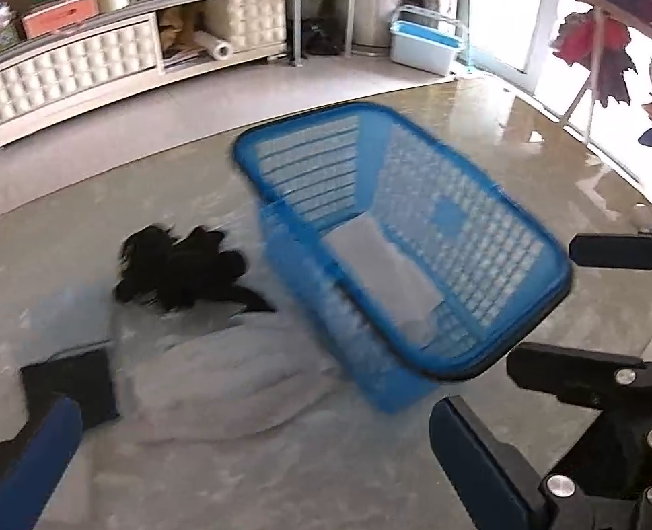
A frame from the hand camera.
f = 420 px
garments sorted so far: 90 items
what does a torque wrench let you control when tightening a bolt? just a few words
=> how much torque is applied
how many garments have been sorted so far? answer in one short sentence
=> 90 items have been sorted so far.
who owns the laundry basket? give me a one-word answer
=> unknown
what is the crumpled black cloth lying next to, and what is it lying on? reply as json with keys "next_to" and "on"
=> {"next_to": "blue basket", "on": "floor"}
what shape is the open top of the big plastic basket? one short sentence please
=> it's a rectangle with rounded corners.
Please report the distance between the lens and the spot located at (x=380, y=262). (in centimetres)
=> 34.3
